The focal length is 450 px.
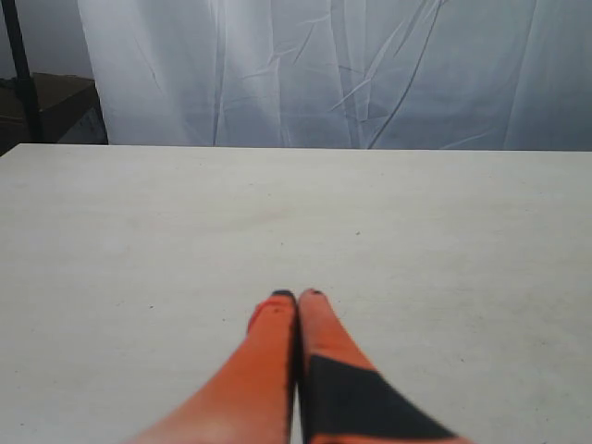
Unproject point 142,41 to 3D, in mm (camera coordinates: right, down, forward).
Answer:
(-255, -268, 767)

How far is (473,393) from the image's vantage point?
33.0cm

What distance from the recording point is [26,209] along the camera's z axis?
53.9 cm

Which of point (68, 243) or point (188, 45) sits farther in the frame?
point (188, 45)

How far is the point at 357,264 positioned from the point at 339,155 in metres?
0.27

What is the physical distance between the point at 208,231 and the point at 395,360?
24.7 cm

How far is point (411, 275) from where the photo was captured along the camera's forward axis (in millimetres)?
445

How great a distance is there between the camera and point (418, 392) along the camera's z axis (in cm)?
32.9

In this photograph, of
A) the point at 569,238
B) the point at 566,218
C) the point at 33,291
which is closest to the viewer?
the point at 33,291

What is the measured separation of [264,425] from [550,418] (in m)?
0.33

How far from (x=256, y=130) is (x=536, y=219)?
0.50m

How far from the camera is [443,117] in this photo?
844mm

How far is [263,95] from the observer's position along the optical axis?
82.1cm

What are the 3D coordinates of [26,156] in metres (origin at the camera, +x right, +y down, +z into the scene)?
(-0.391, -0.065, 0.670)

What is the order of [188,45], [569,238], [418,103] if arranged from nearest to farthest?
[569,238]
[188,45]
[418,103]

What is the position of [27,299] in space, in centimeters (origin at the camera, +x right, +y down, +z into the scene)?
(-23.6, 8.6, 40.5)

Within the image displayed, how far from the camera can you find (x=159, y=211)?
54.0 cm

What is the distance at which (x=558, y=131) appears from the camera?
2.799 feet

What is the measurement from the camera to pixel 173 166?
65.0cm

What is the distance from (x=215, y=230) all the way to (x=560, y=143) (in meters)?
0.70

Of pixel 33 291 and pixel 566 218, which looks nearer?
pixel 33 291

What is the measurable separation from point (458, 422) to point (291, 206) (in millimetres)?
307
